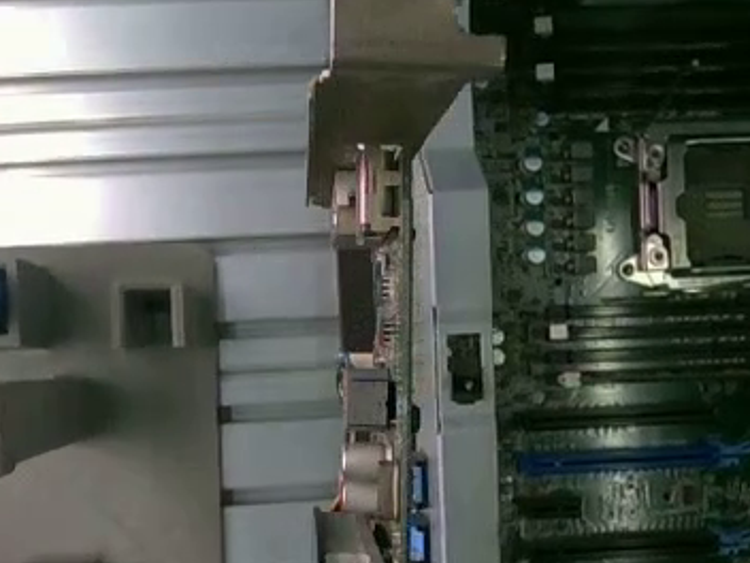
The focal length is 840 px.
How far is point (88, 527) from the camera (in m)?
0.40
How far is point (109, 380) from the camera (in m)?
0.40
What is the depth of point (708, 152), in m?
0.39
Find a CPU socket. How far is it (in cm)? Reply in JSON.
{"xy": [727, 186], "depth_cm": 38.6}
